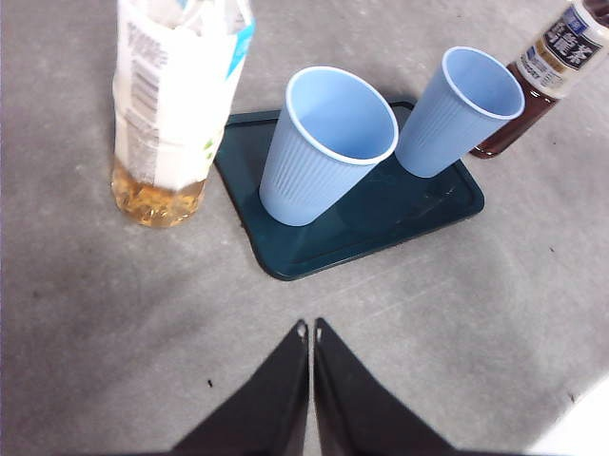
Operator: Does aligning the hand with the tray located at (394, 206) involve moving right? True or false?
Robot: true
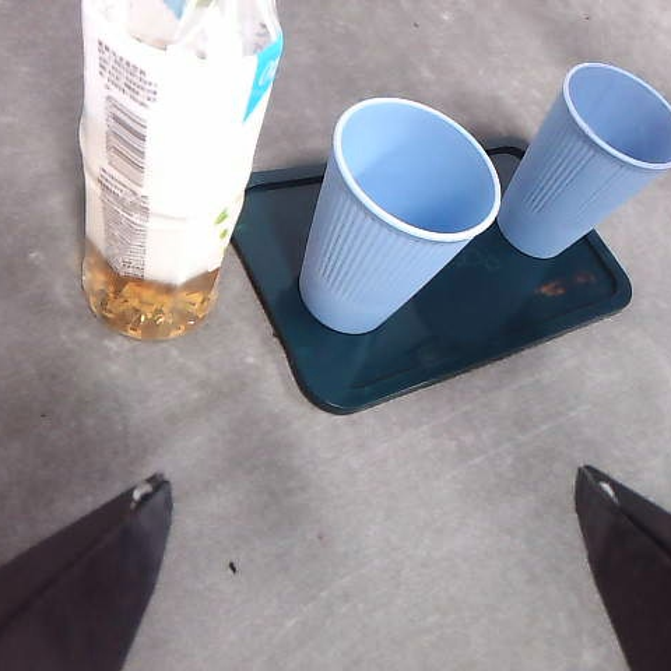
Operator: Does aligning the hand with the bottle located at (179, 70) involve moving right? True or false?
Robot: false
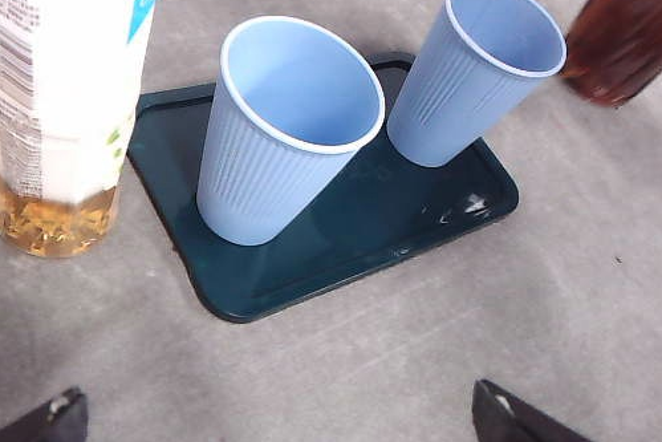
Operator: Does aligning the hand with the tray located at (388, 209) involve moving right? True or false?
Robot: true
